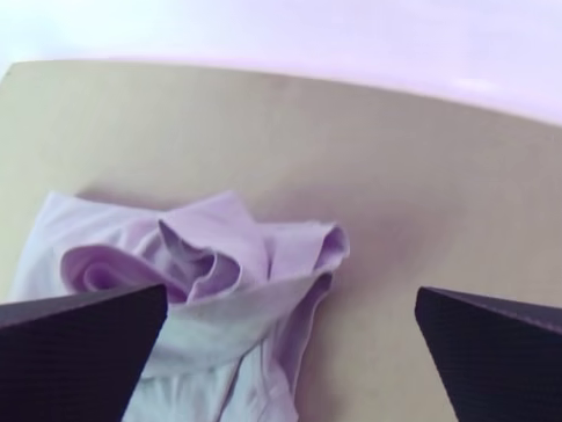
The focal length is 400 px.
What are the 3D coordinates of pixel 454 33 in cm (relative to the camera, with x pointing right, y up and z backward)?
(13.7, 14.0, -27.1)

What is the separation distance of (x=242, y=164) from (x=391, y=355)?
20.0 cm

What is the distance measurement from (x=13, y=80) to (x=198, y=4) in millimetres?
464

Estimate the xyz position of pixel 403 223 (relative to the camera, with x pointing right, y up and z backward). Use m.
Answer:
(0.090, -0.009, -0.283)

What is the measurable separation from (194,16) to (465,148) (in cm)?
29.4

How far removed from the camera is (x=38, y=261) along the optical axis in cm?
31.0

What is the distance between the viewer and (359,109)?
332mm

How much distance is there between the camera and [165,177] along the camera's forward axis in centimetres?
36.6

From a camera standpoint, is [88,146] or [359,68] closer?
[359,68]

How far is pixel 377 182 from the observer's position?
302 millimetres

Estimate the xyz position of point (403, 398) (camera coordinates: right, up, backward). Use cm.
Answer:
(8.0, -12.5, -23.5)

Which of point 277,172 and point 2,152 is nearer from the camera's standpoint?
point 277,172

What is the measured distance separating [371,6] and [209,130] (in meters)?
0.188

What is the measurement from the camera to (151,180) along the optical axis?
370 millimetres

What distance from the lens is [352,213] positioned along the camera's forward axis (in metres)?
0.298

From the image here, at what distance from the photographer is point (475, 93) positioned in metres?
0.311

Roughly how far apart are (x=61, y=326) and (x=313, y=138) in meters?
0.292

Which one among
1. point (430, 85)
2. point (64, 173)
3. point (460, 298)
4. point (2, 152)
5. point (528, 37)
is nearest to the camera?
point (460, 298)

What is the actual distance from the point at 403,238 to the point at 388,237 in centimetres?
1.1

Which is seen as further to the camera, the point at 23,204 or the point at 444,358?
the point at 23,204

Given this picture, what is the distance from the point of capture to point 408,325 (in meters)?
0.254

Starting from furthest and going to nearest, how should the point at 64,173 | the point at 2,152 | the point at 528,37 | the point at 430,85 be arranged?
the point at 2,152, the point at 64,173, the point at 430,85, the point at 528,37

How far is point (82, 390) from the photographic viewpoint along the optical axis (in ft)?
0.217
